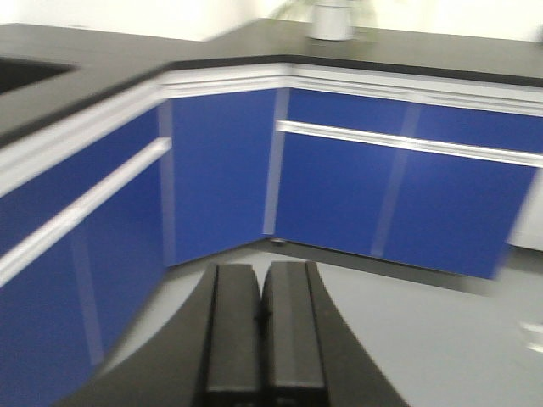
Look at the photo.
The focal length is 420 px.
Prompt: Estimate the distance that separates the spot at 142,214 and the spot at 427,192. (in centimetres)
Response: 86.4

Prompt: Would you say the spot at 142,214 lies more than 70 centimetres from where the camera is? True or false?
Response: True

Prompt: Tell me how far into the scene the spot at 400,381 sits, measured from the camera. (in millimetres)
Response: 1141

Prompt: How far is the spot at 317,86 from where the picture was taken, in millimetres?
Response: 1242

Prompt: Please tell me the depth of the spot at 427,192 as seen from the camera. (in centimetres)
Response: 131.6

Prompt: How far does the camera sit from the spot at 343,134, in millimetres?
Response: 1295

